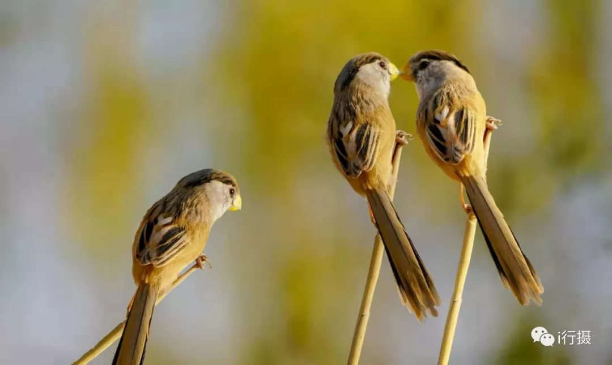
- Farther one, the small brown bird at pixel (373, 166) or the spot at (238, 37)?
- the spot at (238, 37)
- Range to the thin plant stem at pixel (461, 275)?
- around 22.7 inches
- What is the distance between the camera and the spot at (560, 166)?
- around 29.7 inches
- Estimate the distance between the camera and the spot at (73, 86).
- around 28.6 inches
